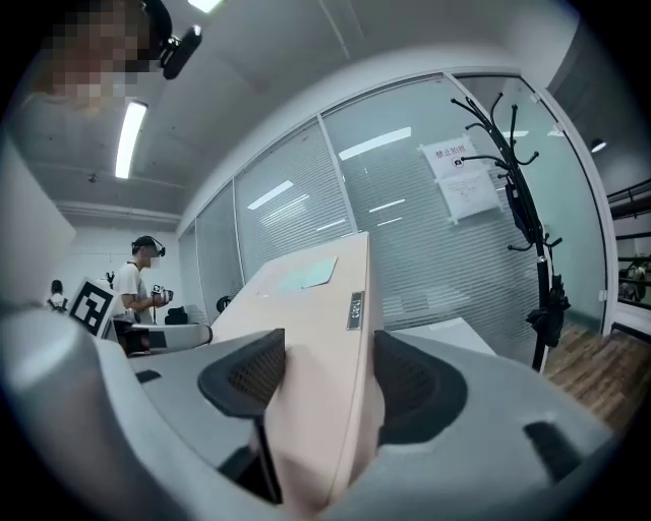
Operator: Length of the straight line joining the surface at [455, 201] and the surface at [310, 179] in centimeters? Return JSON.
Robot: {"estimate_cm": 89.9}
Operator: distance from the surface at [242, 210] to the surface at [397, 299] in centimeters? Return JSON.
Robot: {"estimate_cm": 149.5}
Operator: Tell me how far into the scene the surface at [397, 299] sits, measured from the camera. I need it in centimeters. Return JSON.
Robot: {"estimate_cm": 78.1}
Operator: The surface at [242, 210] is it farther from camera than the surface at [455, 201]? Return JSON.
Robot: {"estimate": true}
